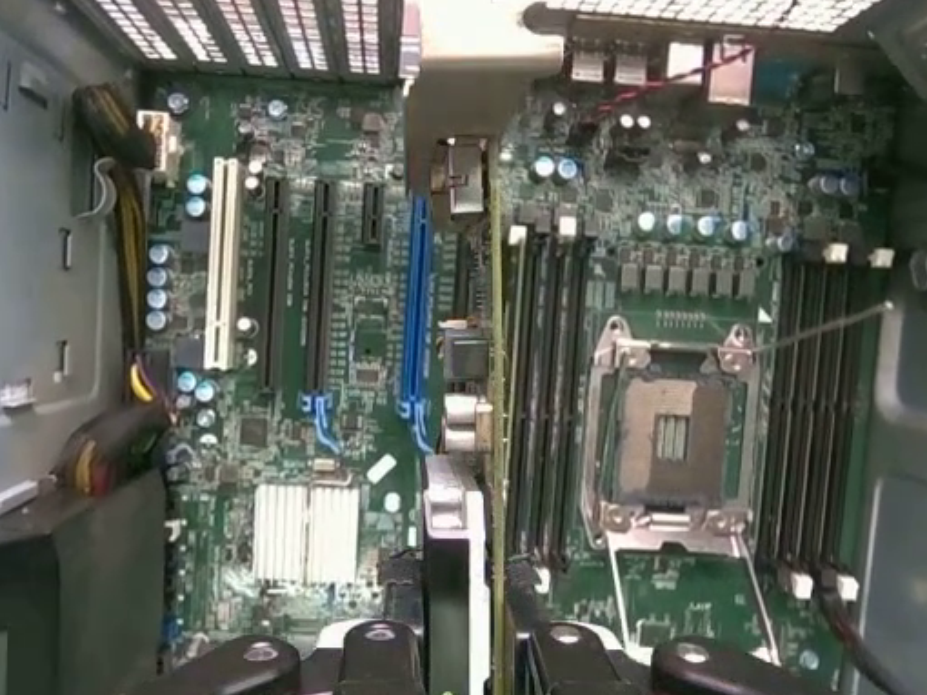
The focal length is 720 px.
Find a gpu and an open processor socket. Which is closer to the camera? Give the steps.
Gpu: at (455, 559), depth: about 12.9 cm
Open processor socket: at (666, 437), depth: about 31.5 cm
Compare the depths: 12.9 < 31.5
Closer: gpu
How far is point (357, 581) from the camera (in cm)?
31.3
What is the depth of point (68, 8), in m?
0.23
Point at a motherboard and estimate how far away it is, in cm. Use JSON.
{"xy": [346, 341], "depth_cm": 30.7}
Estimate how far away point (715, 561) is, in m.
0.32
